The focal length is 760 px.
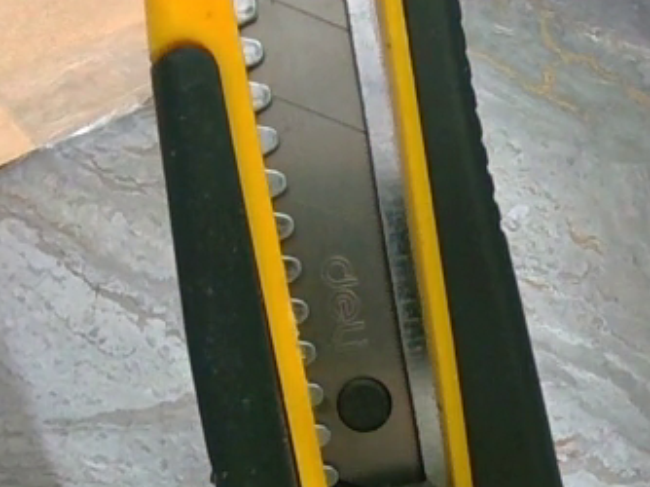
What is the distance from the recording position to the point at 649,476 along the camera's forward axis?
0.755ft

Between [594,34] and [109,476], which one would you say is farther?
[594,34]

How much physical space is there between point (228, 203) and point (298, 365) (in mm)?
17

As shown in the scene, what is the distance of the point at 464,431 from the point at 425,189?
0.024 meters

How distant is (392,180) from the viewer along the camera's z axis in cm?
8.6

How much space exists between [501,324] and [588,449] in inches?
7.07

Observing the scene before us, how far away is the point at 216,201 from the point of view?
7.6cm

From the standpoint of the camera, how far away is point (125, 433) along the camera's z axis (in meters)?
0.224

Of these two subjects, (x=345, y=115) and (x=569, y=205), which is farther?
(x=569, y=205)

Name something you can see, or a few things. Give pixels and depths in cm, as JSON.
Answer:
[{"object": "utility knife", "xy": [333, 252], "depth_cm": 8.6}]

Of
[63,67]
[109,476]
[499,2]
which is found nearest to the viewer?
[63,67]

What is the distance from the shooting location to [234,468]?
7.2 cm

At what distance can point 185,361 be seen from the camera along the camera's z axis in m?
0.227

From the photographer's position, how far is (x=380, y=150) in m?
0.086

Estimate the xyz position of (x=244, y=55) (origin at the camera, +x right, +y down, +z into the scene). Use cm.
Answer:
(-0.8, -2.0, 8.5)

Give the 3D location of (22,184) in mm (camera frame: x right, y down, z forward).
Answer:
(-87, -16, 232)

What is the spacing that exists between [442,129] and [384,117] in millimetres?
11

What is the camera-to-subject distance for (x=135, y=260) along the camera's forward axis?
23.1 cm
